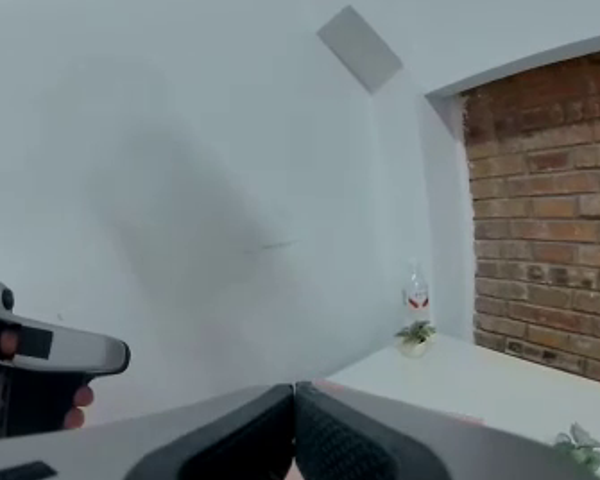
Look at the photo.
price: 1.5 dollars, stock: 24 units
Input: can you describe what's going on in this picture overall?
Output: it's a view from a gripper in a room with plain pale walls and a section of exposed brick on the right. a white surface in the corner holds a few small items, including some greenery. another device is being held by someone at the left edge.
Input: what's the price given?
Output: 1.5 dollars
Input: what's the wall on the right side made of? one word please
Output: brick
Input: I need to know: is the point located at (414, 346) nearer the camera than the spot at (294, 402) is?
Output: No
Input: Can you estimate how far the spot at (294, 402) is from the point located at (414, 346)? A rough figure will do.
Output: 24 inches
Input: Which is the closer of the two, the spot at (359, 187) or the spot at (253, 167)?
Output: The spot at (253, 167)
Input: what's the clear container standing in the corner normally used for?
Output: holding drinks or other liquids
